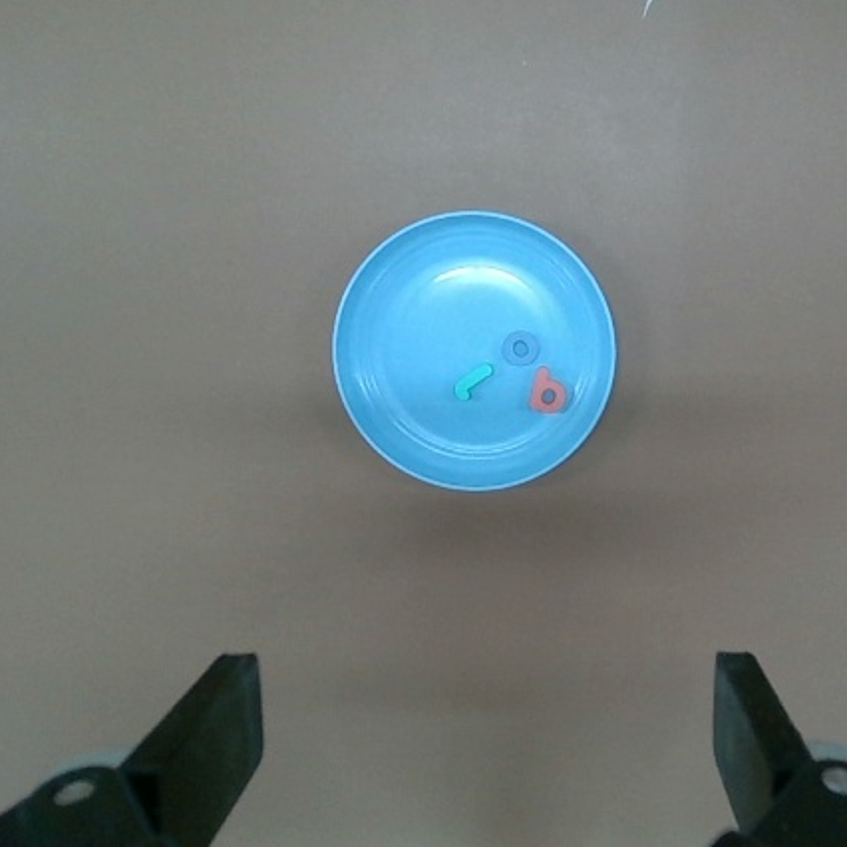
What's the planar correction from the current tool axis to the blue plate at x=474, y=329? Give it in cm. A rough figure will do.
Left 4 cm, up 6 cm

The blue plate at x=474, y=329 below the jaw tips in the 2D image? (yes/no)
No

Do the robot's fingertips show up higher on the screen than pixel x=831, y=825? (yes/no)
Yes

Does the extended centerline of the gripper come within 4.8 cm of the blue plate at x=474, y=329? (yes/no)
No

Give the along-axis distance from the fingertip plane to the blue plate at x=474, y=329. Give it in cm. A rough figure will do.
40 cm

